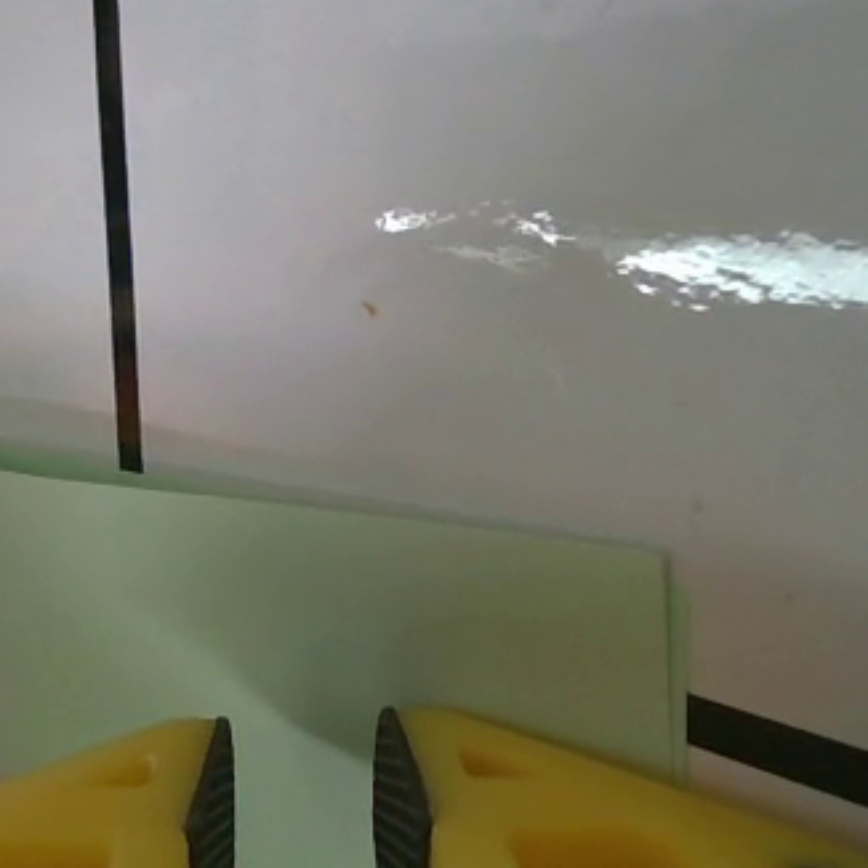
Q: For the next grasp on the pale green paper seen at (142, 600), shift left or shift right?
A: left
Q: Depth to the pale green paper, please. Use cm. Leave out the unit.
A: 11.5
